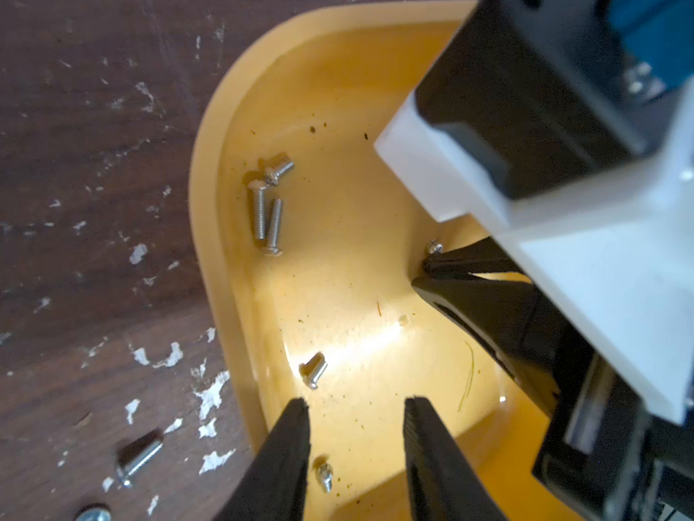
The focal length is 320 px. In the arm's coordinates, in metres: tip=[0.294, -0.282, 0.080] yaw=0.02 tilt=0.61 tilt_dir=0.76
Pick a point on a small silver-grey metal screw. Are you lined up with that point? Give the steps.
Small silver-grey metal screw: pixel (127, 468)
Where the gripper would land if it went straight down: (291, 340)
Offset right in the picture ~ -0.067 m
Offset up in the picture ~ -0.040 m
Picture right, in the arm's axes = (cos(yaw), sin(yaw)) = (cos(0.02), sin(0.02)) = (1.000, 0.020)
Picture up, in the arm's axes = (-sin(yaw), cos(yaw)) = (-0.020, 1.000)
Move = offset right * picture right + offset up * picture up = -0.067 * (1.000, 0.020) + (-0.040) * (-0.020, 1.000) = (-0.066, -0.041) m
Goal = tip + move = (0.294, -0.282) + (-0.066, -0.041) = (0.228, -0.323) m
Length of the move = sqrt((-0.066)**2 + (-0.041)**2) = 0.078 m
Lined up (within 0.02 m)? 0.078 >= 0.02, so no
